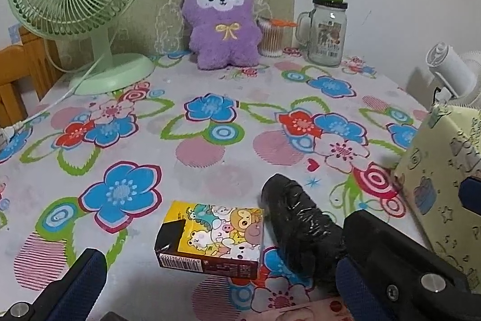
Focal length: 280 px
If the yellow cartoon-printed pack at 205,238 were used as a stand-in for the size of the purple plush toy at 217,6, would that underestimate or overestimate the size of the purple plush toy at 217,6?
Underestimate

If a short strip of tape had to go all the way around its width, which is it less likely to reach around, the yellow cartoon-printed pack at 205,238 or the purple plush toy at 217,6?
The purple plush toy

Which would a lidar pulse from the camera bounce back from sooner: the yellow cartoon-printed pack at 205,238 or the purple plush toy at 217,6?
The yellow cartoon-printed pack

